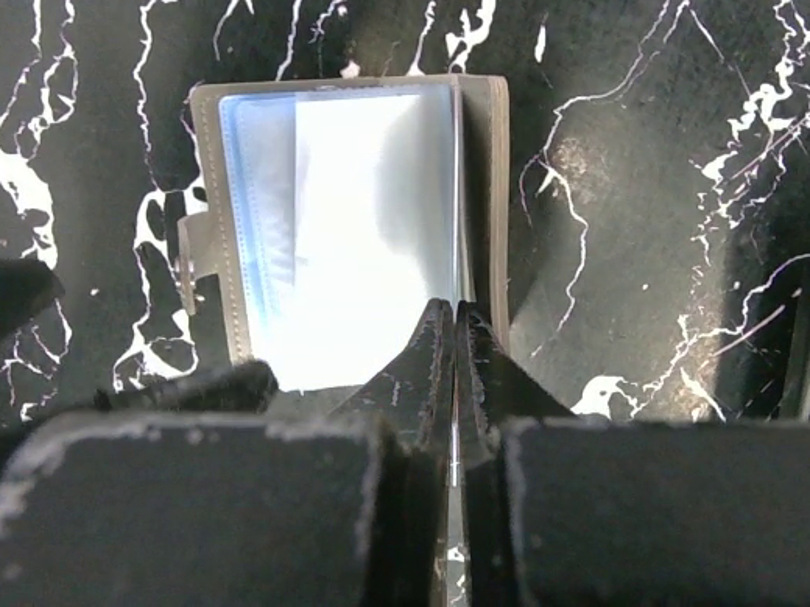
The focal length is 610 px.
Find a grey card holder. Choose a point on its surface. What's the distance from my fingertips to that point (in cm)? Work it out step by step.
Where the fingertips would meet: pixel (456, 319), depth ≈ 14.9 cm
Grey card holder: pixel (359, 190), depth ≈ 18.8 cm
Forward = object depth - fingertip depth = 18.8 - 14.9 = 3.9 cm
Right of the fingertips ≈ -3.1 cm
Down from the fingertips ≈ -3.5 cm
Straight-line distance = sqrt(forward^2 + right^2 + down^2) = sqrt(3.9^2 + (-3.1)^2 + (-3.5)^2) = 6.1 cm
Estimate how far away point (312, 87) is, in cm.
19.2
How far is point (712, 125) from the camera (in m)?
0.188
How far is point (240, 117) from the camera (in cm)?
18.4
